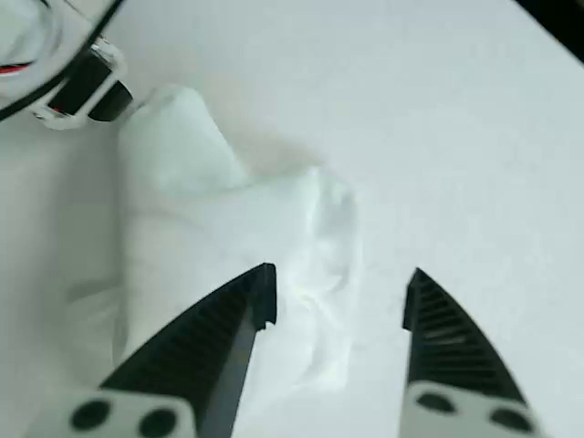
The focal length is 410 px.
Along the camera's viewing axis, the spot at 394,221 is 30.5 centimetres out.
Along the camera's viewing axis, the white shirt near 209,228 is 27.4 centimetres out.
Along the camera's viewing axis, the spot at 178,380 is 8.5 centimetres out.
